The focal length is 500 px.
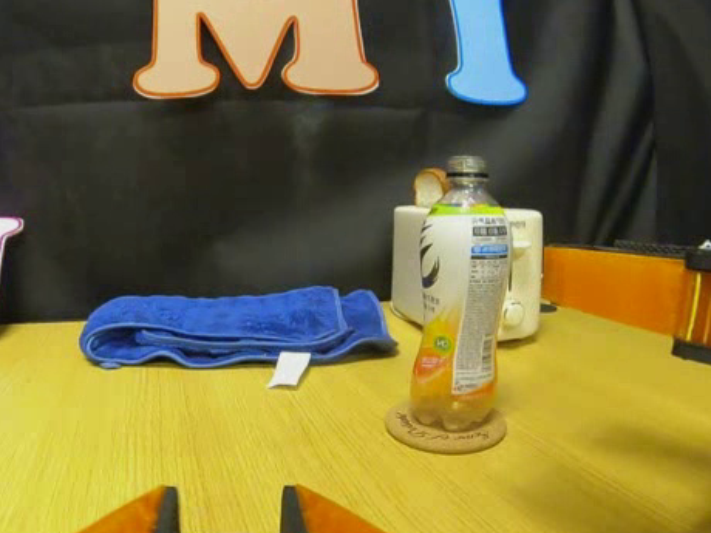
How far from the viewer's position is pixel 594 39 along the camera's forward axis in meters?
0.684

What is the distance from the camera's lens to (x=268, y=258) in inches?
26.86

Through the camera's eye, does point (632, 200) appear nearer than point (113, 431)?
No

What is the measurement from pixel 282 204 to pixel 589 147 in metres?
0.505

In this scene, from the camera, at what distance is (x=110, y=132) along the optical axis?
581mm

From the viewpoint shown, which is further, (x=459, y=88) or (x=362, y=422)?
(x=459, y=88)

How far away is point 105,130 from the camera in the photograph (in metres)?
0.578

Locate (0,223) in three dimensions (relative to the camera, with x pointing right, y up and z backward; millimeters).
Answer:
(-493, 76, -564)

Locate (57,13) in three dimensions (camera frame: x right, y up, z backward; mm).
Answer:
(-385, 417, -514)

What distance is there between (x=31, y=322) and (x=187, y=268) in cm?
25.7

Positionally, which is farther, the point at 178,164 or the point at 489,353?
the point at 178,164

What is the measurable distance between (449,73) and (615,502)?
0.668m

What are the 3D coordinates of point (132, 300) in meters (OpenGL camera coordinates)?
(-0.262, -0.046, -0.540)

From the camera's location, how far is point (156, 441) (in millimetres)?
291

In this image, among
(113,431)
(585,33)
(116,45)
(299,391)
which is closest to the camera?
(113,431)

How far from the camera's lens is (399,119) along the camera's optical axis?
0.693 m

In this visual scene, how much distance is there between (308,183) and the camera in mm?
670

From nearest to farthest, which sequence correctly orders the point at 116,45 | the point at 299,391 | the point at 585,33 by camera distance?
the point at 299,391 < the point at 116,45 < the point at 585,33

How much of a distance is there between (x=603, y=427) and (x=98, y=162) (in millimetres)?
663

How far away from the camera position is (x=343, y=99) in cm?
66.1

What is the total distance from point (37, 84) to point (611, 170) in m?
0.870

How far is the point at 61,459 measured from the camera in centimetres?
24.6

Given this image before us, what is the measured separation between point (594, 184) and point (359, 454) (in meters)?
0.650
